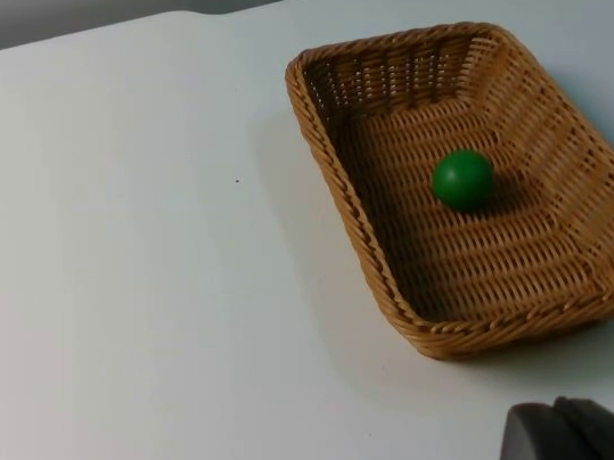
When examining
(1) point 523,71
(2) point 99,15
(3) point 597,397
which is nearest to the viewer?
(3) point 597,397

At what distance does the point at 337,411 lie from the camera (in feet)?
1.403

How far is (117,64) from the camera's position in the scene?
68.2 cm

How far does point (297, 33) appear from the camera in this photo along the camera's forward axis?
710mm

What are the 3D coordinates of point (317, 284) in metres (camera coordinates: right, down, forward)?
(0.007, 0.038, 0.494)

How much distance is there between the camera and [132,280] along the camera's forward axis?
0.500m

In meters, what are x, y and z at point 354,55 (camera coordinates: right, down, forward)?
(0.038, -0.140, 0.568)

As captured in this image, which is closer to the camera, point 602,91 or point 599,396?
point 599,396

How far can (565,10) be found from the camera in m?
0.718

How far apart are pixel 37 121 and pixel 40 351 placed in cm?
24.9

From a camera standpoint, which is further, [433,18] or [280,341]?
[433,18]

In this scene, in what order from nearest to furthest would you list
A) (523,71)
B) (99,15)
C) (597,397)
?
(597,397), (523,71), (99,15)

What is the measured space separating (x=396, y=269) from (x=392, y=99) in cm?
17.4

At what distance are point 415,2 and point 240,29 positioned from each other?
0.601 ft

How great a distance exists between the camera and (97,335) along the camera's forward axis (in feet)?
1.541

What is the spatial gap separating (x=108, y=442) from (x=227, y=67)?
0.384 m

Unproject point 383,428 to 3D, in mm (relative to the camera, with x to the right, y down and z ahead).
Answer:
(46, 120, 419)

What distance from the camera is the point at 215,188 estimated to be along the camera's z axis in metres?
0.563

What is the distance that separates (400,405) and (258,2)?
553 millimetres

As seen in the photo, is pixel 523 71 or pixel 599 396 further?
pixel 523 71

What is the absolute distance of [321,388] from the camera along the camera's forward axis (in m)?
0.438

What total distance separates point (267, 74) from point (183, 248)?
223 millimetres

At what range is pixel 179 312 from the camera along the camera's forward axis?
481 millimetres
